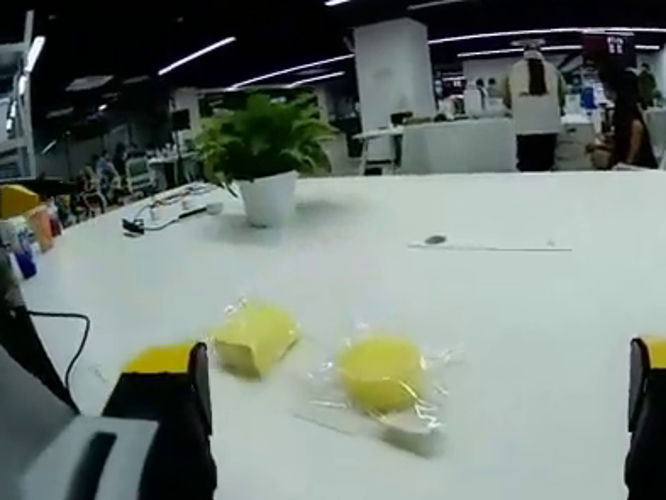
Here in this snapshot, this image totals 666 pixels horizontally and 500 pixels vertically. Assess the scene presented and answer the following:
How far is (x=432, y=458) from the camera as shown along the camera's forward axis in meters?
0.236

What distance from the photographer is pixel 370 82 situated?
491.7cm

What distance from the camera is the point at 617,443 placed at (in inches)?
6.97

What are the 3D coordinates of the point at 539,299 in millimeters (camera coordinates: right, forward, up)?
(248, 384, -69)

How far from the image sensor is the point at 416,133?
1.295 m

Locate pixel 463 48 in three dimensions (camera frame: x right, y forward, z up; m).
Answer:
(1.900, 4.554, 3.078)

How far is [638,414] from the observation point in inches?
2.32

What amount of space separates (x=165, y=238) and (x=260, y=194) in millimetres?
345

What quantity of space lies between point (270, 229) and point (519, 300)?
24.41 inches

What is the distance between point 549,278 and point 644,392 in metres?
0.416

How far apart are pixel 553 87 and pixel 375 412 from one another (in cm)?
266.1

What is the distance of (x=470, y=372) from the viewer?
312 mm

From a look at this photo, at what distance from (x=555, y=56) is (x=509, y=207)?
511.9 centimetres

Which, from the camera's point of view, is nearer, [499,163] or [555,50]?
[499,163]

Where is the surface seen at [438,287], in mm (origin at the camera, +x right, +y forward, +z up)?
(142, 476, -54)

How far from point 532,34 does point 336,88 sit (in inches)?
128.20

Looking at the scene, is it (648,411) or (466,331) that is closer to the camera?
(648,411)

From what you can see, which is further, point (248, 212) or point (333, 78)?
point (333, 78)

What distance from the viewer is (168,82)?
553.9 cm

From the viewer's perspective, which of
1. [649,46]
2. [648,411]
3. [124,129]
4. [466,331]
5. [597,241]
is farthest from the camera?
[124,129]

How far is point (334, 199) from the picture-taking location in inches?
40.84

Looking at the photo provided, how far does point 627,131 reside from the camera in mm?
1478

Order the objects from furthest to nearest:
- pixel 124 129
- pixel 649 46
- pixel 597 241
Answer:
pixel 124 129 > pixel 649 46 > pixel 597 241
